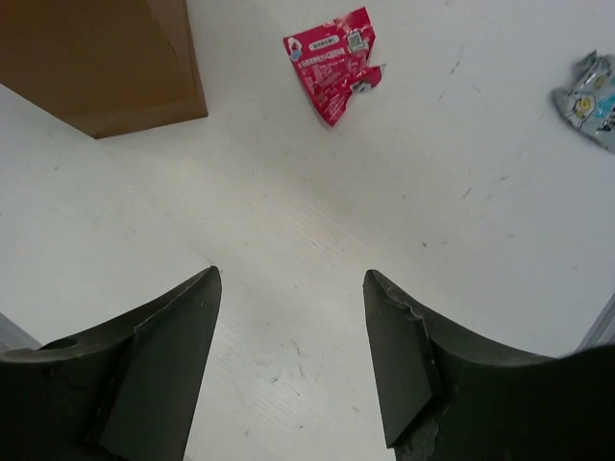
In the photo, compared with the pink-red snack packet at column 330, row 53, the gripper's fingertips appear lower.
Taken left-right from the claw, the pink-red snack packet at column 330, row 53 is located 2.7 centimeters to the right.
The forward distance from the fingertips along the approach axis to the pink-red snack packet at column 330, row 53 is 29.9 centimeters.
